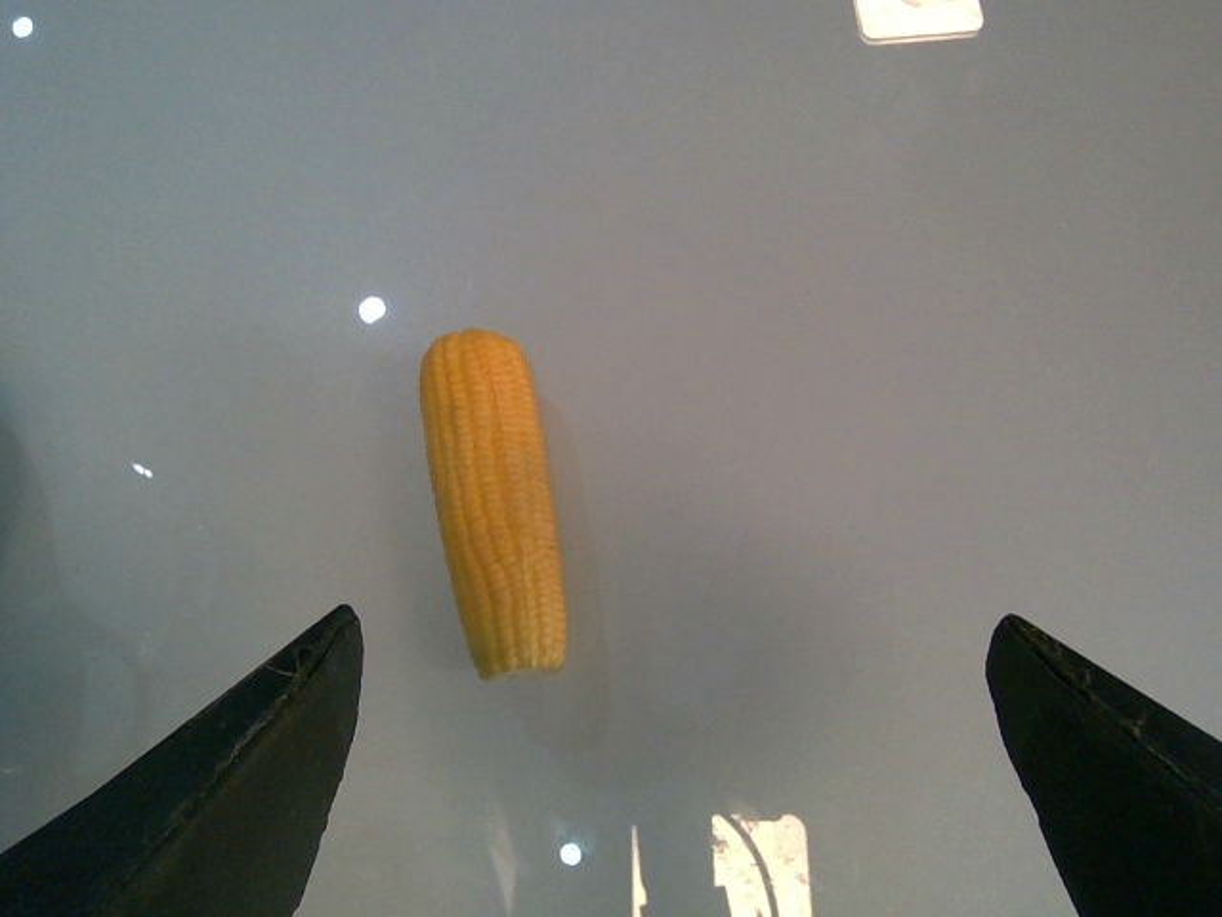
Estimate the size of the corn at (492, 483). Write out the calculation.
Physical size ≈ 15.0 cm
Edges: (465, 331), (526, 672)
Size in the image = √((526 - 465)² + (672 - 331)²) = 346 px
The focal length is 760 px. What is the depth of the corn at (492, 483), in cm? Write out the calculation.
Depth = focal length · physical size / size in the image = 760 · 15.0 / 346 = 32.9 cm
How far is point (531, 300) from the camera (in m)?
0.402
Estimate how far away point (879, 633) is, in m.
0.338
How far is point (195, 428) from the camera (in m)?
0.385
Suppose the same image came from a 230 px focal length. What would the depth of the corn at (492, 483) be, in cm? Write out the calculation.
Depth = focal length · physical size / size in the image = 230 · 15.0 / 346 = 10.0 cm
